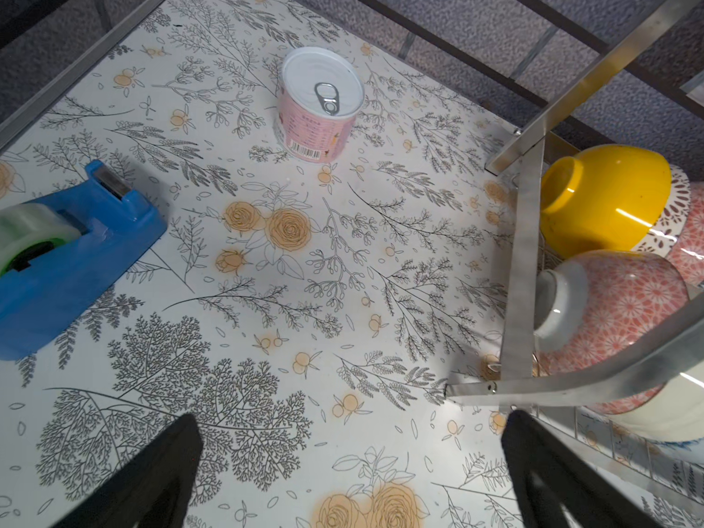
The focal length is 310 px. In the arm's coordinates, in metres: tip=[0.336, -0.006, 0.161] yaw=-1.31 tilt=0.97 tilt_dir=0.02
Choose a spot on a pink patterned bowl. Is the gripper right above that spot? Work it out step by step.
Pink patterned bowl: pixel (616, 304)
Going straight down, the gripper lands at: (281, 419)
Gap right in the picture: about 0.185 m
Gap up in the picture: about 0.060 m
Picture right, in the arm's axes = (cos(yaw), sin(yaw)) = (cos(-1.31), sin(-1.31)) = (0.258, -0.966)
Picture up, in the arm's axes = (-sin(yaw), cos(yaw)) = (0.966, 0.258)
Move = gap right * picture right + gap up * picture up = 0.185 * (0.258, -0.966) + 0.060 * (0.966, 0.258) = (0.106, -0.163) m
Goal = tip + move = (0.336, -0.006) + (0.106, -0.163) = (0.442, -0.169) m
Distance to move = sqrt(0.106^2 + (-0.163)^2) = 0.194 m
Lined up (within 0.02 m)? 0.194 >= 0.02, so no
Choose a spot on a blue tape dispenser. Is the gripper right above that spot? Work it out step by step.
Blue tape dispenser: pixel (26, 261)
Going straight down, the gripper lands at: (281, 419)
Gap right in the picture: about -0.150 m
Gap up in the picture: about 0.072 m
Picture right, in the arm's axes = (cos(yaw), sin(yaw)) = (cos(-1.31), sin(-1.31)) = (0.258, -0.966)
Picture up, in the arm's axes = (-sin(yaw), cos(yaw)) = (0.966, 0.258)
Move = gap right * picture right + gap up * picture up = -0.150 * (0.258, -0.966) + 0.072 * (0.966, 0.258) = (0.031, 0.163) m
Goal = tip + move = (0.336, -0.006) + (0.031, 0.163) = (0.367, 0.157) m
Distance to move = sqrt(0.031^2 + 0.163^2) = 0.166 m
Lined up (within 0.02 m)? 0.166 >= 0.02, so no
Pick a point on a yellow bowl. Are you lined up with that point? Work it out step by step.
Yellow bowl: pixel (607, 199)
Going straight down, the gripper lands at: (281, 419)
Gap right in the picture: about 0.232 m
Gap up in the picture: about 0.149 m
Picture right, in the arm's axes = (cos(yaw), sin(yaw)) = (cos(-1.31), sin(-1.31)) = (0.258, -0.966)
Picture up, in the arm's axes = (-sin(yaw), cos(yaw)) = (0.966, 0.258)
Move = gap right * picture right + gap up * picture up = 0.232 * (0.258, -0.966) + 0.149 * (0.966, 0.258) = (0.204, -0.186) m
Goal = tip + move = (0.336, -0.006) + (0.204, -0.186) = (0.540, -0.192) m
Distance to move = sqrt(0.204^2 + (-0.186)^2) = 0.276 m
Lined up (within 0.02 m)? 0.276 >= 0.02, so no
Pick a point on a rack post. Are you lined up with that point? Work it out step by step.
Rack post: pixel (520, 270)
Going straight down, the gripper lands at: (281, 419)
Gap right in the picture: about 0.182 m
Gap up in the picture: about 0.105 m
Picture right, in the arm's axes = (cos(yaw), sin(yaw)) = (cos(-1.31), sin(-1.31)) = (0.258, -0.966)
Picture up, in the arm's axes = (-sin(yaw), cos(yaw)) = (0.966, 0.258)
Move = gap right * picture right + gap up * picture up = 0.182 * (0.258, -0.966) + 0.105 * (0.966, 0.258) = (0.148, -0.149) m
Goal = tip + move = (0.336, -0.006) + (0.148, -0.149) = (0.484, -0.155) m
Distance to move = sqrt(0.148^2 + (-0.149)^2) = 0.210 m
Lined up (within 0.02 m)? 0.210 >= 0.02, so no
